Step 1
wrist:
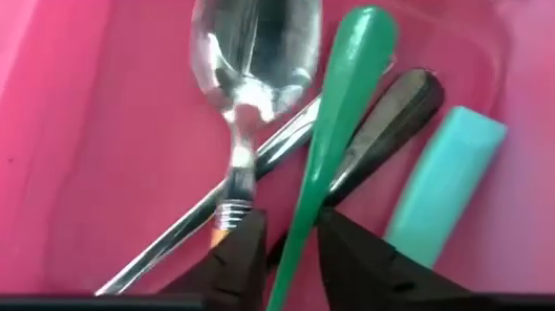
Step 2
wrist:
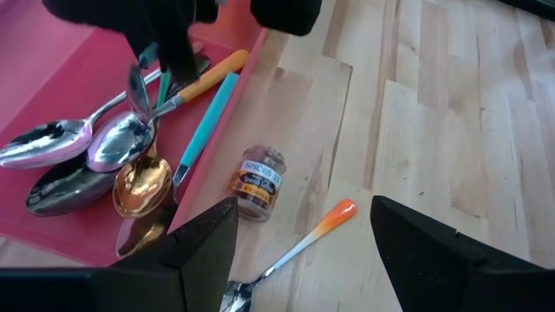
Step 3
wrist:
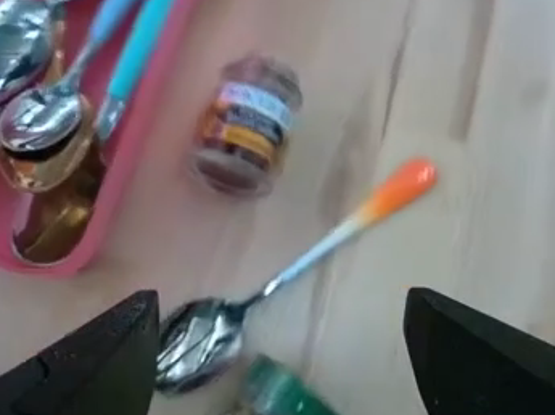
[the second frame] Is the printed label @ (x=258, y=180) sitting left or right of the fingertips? left
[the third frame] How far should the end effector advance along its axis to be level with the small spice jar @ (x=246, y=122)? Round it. 5 inches
